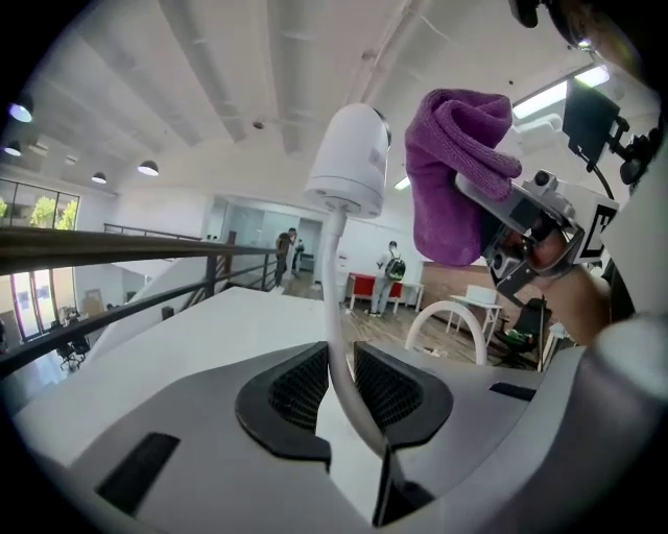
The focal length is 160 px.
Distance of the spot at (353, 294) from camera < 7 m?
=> Yes.
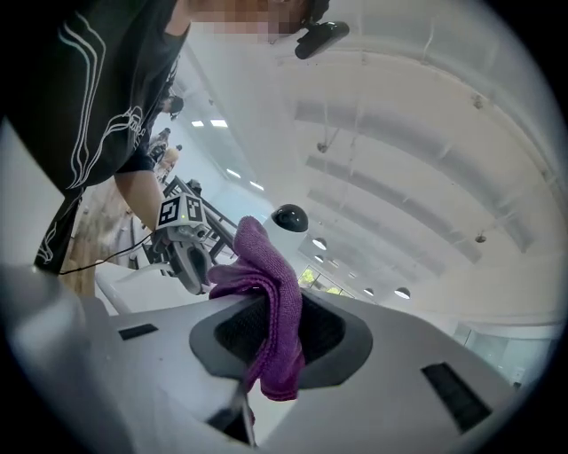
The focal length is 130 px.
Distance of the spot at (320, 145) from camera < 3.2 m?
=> Yes.
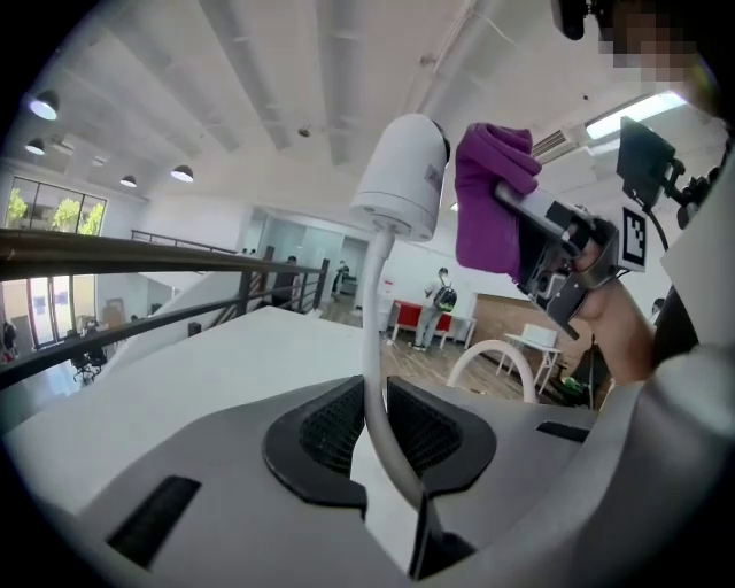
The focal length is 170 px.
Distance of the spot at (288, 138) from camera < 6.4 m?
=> Yes.
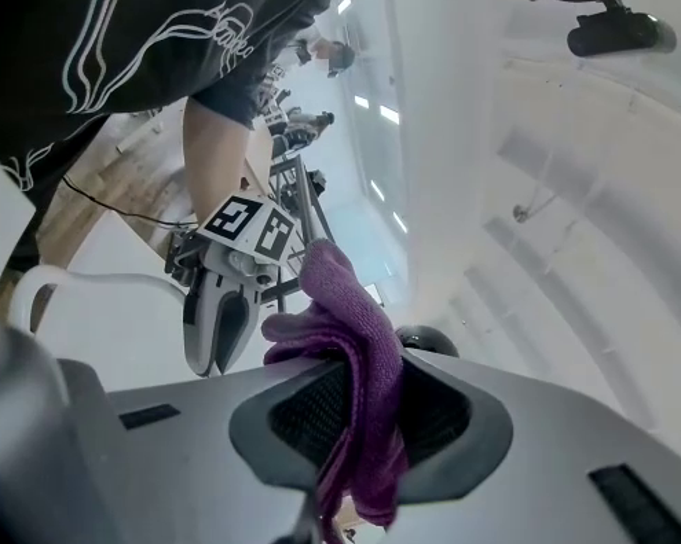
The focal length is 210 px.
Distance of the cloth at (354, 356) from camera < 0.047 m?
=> No.
